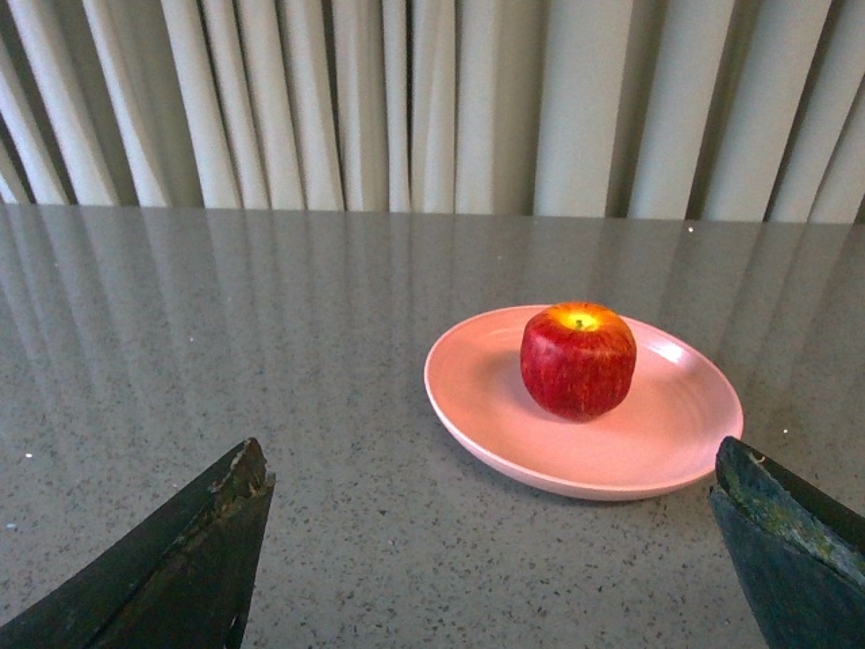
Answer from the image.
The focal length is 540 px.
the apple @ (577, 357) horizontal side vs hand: right
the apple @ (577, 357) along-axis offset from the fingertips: 18.4 centimeters
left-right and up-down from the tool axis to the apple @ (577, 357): 7.5 centimeters to the right, 9.8 centimeters down
